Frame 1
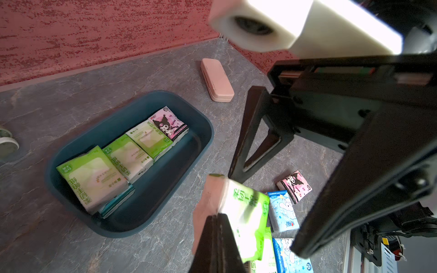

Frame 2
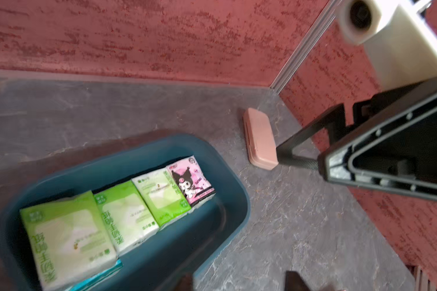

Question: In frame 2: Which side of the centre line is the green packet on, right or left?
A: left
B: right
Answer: A

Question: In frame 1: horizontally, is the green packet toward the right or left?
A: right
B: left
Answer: B

